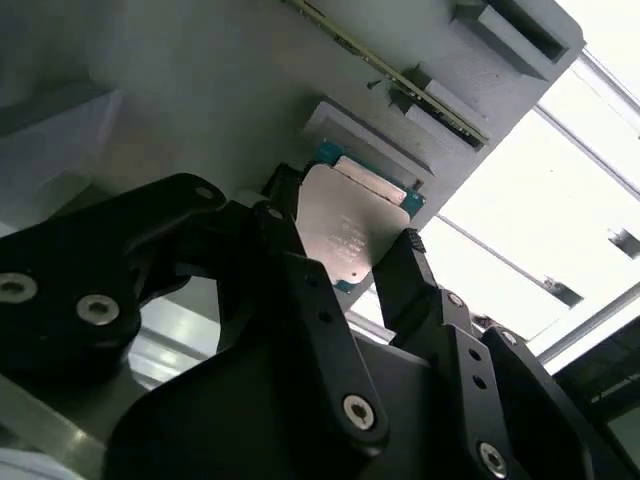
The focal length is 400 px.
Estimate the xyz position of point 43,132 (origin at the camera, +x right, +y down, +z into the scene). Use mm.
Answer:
(-83, -32, 118)

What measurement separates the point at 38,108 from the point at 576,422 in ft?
0.559

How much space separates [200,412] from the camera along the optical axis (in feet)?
0.198

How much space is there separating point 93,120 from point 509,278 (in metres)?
0.206

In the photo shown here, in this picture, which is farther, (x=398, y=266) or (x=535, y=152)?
(x=535, y=152)

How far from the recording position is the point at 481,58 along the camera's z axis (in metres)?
0.147

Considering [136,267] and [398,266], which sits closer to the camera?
[136,267]

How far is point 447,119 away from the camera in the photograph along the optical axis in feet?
0.450

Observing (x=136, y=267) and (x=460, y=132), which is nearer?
(x=136, y=267)

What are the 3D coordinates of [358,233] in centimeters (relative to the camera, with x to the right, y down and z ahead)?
(1.5, -0.1, 15.3)

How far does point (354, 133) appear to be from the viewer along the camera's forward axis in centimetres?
15.2

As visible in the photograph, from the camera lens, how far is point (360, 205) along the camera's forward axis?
0.484ft

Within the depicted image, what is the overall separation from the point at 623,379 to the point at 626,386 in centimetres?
8.5

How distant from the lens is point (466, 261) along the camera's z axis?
0.203 metres

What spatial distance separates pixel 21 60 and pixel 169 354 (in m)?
0.166

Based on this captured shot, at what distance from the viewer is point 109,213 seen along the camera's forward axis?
0.084 meters

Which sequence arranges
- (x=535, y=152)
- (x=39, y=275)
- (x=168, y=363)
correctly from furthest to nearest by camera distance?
(x=168, y=363) > (x=535, y=152) > (x=39, y=275)

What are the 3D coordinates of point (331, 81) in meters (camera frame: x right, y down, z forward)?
(0.005, -0.060, 0.153)

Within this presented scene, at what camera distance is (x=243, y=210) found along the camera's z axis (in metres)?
0.119

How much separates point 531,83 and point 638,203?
0.090 meters

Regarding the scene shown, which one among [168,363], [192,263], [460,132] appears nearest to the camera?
[192,263]

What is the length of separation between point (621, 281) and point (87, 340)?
0.245m

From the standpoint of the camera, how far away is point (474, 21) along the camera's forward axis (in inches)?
5.05
